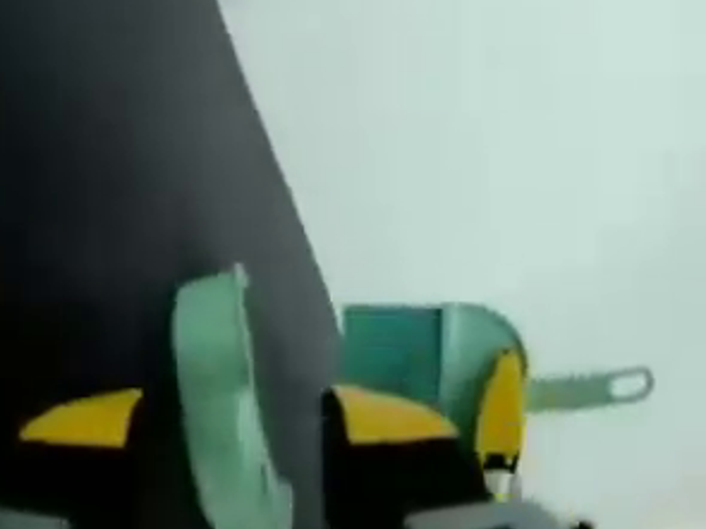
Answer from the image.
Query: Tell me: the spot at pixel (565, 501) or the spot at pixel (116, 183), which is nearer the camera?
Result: The spot at pixel (116, 183).
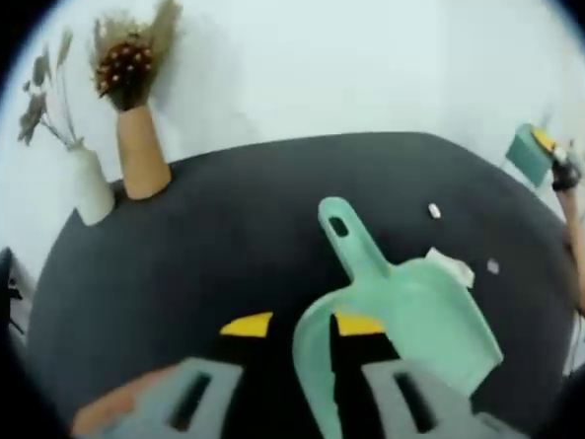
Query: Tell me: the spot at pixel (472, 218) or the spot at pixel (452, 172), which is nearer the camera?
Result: The spot at pixel (472, 218).
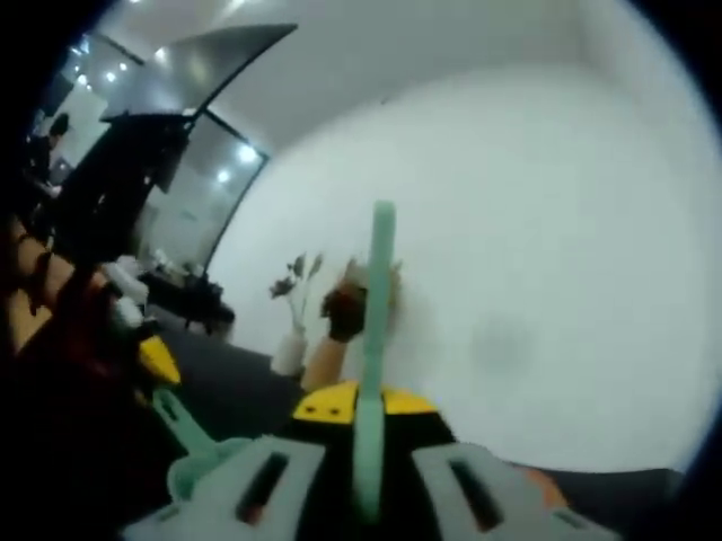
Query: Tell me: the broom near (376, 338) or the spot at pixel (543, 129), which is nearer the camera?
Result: The broom near (376, 338).
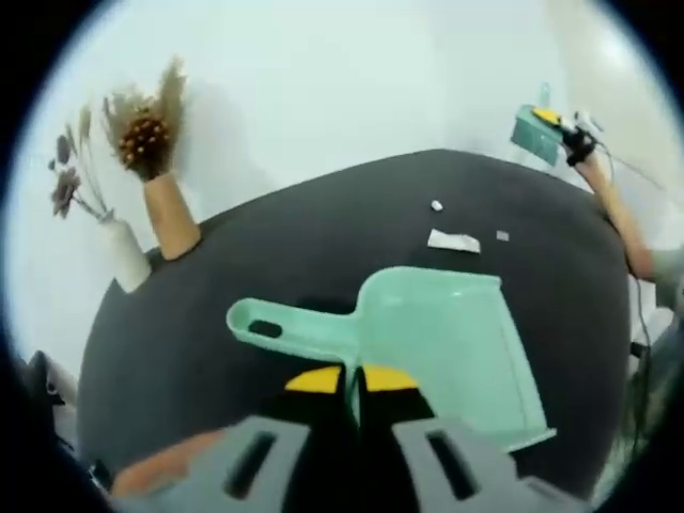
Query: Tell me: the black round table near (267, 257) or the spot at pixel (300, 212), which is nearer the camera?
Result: The black round table near (267, 257).
